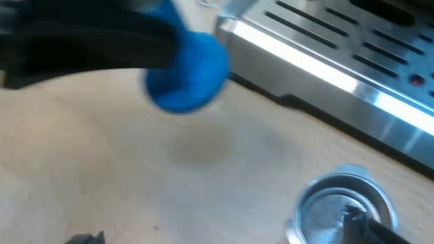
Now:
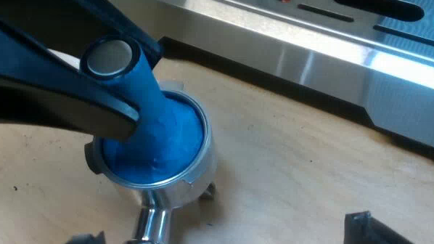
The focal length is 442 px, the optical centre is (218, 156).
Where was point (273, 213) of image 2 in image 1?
out of view
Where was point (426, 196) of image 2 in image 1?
out of view
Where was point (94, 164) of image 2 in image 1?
moved
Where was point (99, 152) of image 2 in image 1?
moved
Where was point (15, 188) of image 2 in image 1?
[161, 228]
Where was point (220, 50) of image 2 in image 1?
[346, 117]
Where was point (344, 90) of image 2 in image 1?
out of view
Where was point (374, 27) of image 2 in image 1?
out of view
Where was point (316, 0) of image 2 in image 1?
out of view
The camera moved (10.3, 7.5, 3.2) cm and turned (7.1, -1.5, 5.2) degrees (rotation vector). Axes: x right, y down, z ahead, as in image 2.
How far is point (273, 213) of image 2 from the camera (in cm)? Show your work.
In image 1: out of view, so can't triangulate
Depth by eye ≈ 25.8 cm
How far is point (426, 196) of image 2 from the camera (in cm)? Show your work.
In image 1: out of view, so can't triangulate
Depth by eye ≈ 25.6 cm
